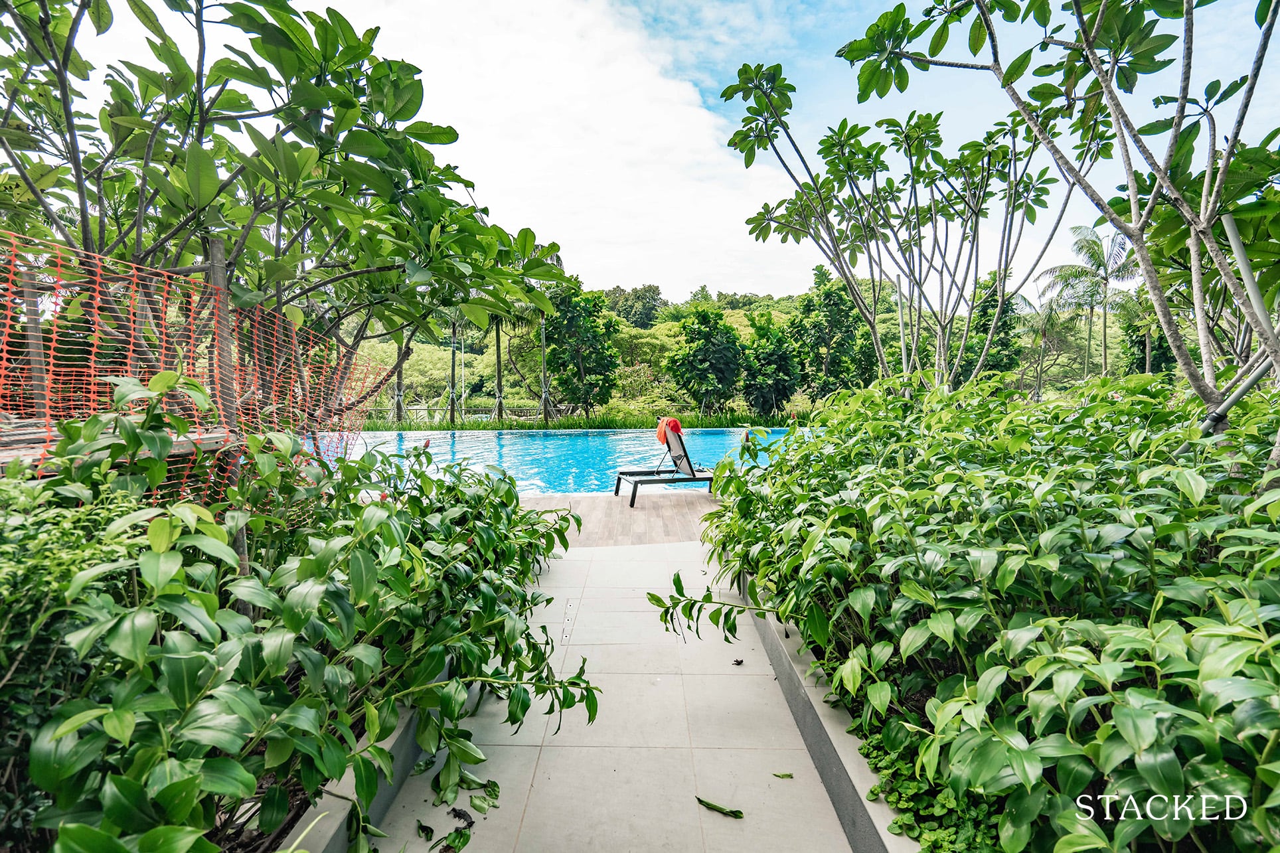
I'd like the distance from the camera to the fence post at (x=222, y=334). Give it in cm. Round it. 455
